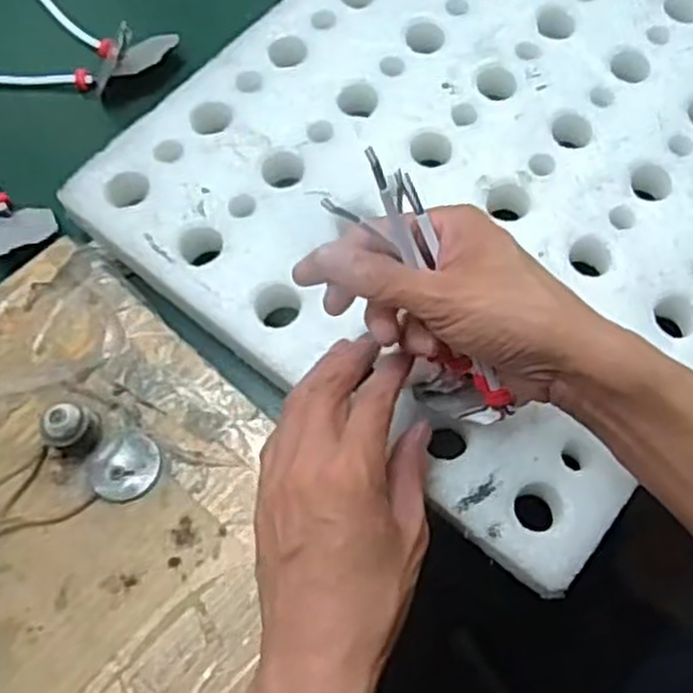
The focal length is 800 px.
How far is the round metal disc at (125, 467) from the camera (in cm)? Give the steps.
Edge pixels: (87, 463), (163, 463)
Actual span ≈ 4.1 cm
Span in the image = 163 - 87 = 76 px
Distance from the camera = focal length × actual span / span in the image = 800 × 4.1 / 76 = 43.2 cm
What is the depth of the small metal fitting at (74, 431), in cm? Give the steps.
Edge pixels: (39, 430), (101, 430)
Actual span ≈ 3.3 cm
Span in the image = 101 - 39 = 62 px
Distance from the camera = focal length × actual span / span in the image = 800 × 3.3 / 62 = 42.6 cm
